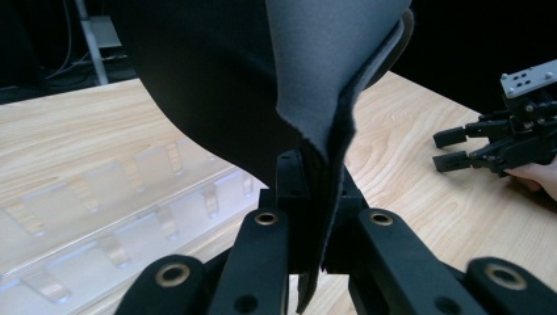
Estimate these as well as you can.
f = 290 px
Point <263, 219> and point <133, 272>: which of them is farther from the lens?
point <133, 272>

Point <523, 295> and point <511, 125>: which of them is farther from the lens?
point <511, 125>

Point <536, 198> and point <305, 246>: which of them is farther from the lens?
point <536, 198>

Estimate the distance that separates point <536, 198> and point <133, 272>. Answer in centimeters.
56.2

Could you tell me how far apart point <305, 246> and point <263, 219> really are? Answer in centimeters.
1.8

What's the distance from my viewpoint to point <243, 246>? Answer in centimeters.
6.4

Give an estimate of the distance between point <511, 125> and point <523, 295>. Answer in centimeters.
40.2

